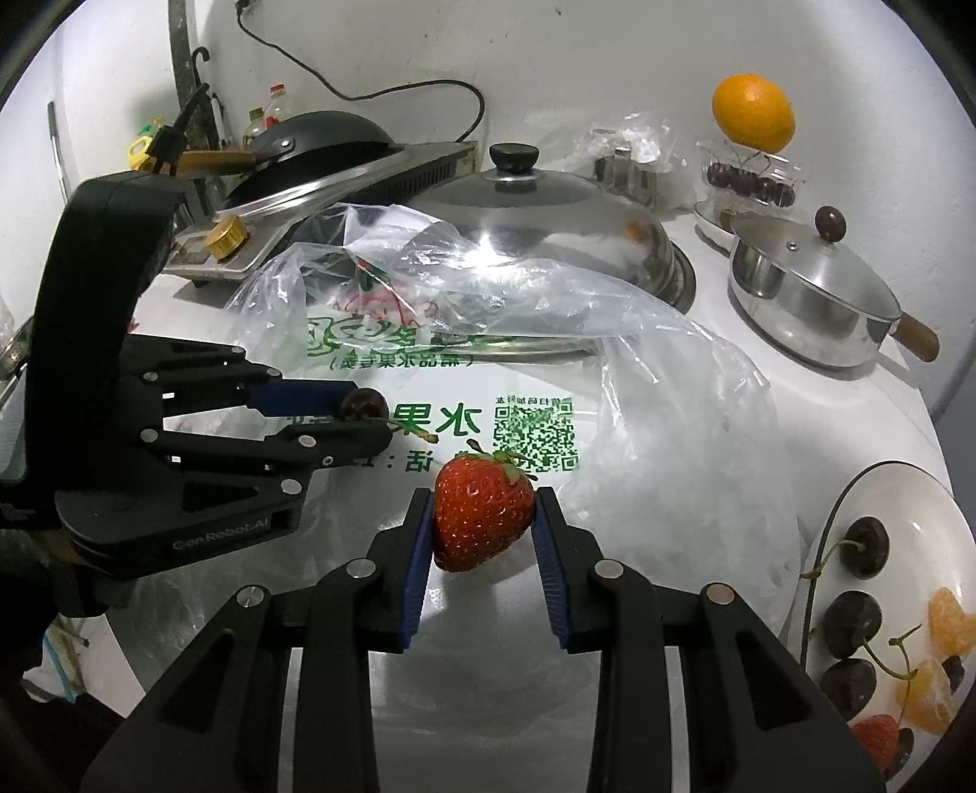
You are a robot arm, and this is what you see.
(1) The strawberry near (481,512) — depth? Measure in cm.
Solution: 10.4 centimetres
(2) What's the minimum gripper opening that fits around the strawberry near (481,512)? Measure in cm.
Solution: 3.0 centimetres
